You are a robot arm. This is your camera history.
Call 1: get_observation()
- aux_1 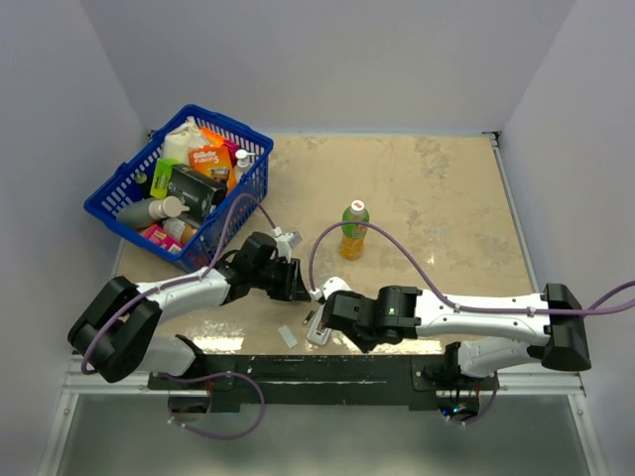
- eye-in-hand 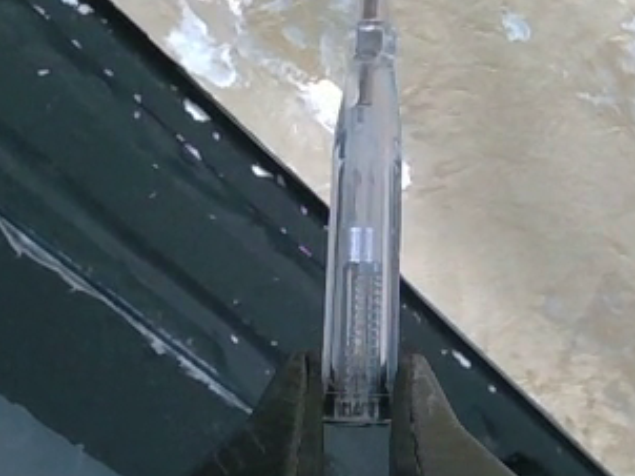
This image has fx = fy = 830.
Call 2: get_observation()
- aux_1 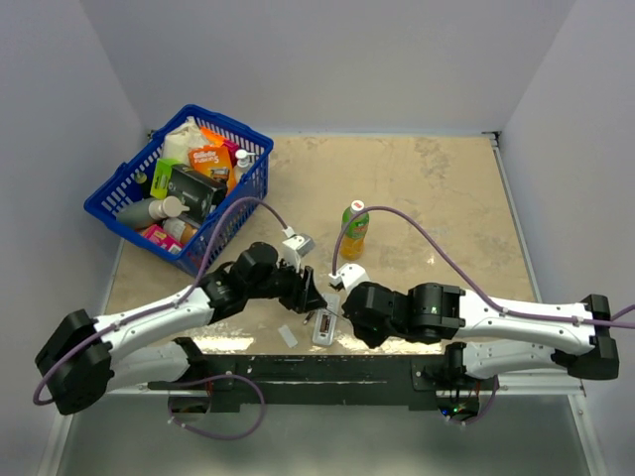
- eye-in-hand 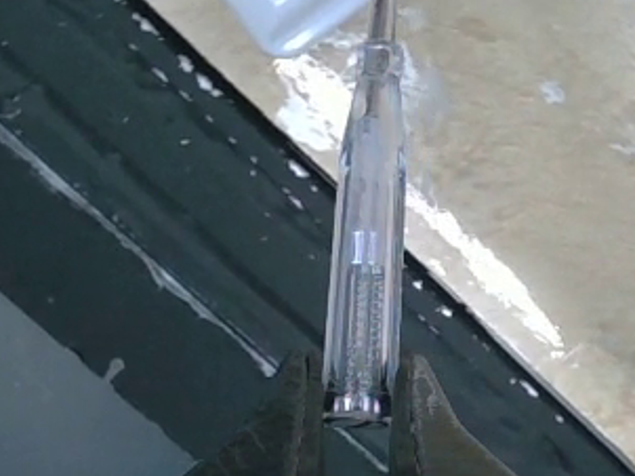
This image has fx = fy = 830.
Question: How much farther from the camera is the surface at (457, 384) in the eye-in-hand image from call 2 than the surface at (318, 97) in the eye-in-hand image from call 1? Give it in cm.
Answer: 7.0 cm

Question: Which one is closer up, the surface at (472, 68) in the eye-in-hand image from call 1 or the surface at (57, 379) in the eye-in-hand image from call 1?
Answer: the surface at (472, 68) in the eye-in-hand image from call 1

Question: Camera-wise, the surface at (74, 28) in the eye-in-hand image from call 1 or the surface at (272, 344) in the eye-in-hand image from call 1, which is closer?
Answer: the surface at (74, 28) in the eye-in-hand image from call 1

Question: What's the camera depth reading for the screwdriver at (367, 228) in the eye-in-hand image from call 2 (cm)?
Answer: 13.8 cm

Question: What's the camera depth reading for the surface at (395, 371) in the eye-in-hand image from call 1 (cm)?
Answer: 13.1 cm

